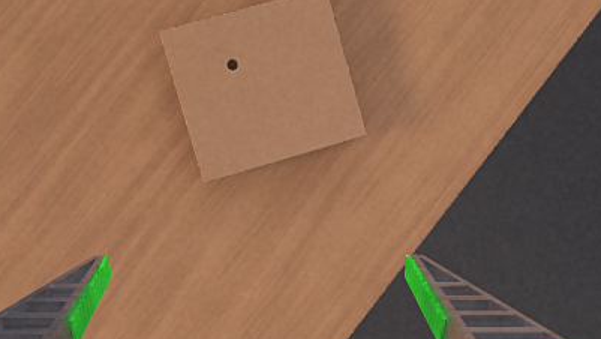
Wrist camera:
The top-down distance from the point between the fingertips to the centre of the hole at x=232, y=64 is 85 millimeters.
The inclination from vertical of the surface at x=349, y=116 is 90 degrees.
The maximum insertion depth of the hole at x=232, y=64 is 10 millimeters.
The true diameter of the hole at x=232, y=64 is 7 millimeters.
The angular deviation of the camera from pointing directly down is 11 degrees.
